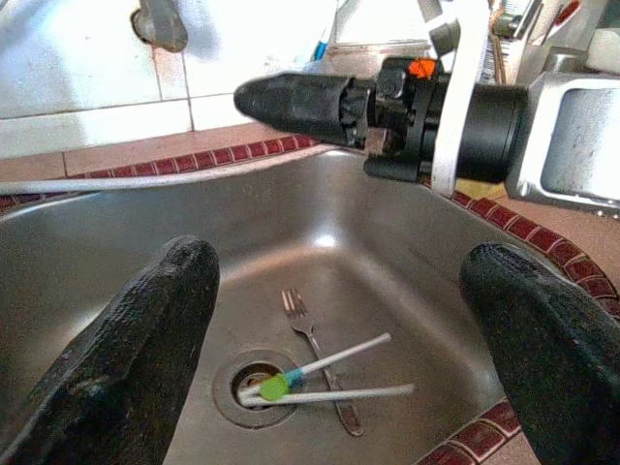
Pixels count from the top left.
### What is the distance between the drain at (254,387) and the fork at (316,347), measured point to point? No need to be exact.
7 cm.

### How far away does the fork at (316,347) sit from the point where this was shot? No need to be exact.
40 cm.

### Depth of the drain at (254,387) from the viewer? No need to be exact.
36 cm.

### Which sits closer to the camera, the surface at (348,116) or the surface at (486,319), in this frame?
The surface at (486,319).

### The surface at (155,345) is how far from the camera? No need to be exact.
7 cm.

### in the picture how much farther away the surface at (375,262) is than the surface at (14,231)
No need to be exact.
16 cm.

### Next, the distance between the surface at (580,203) and the surface at (375,262). No need to be exact.
32 cm.

### In this picture, how far from the camera is the surface at (487,93)? No need to be exact.
17 cm.

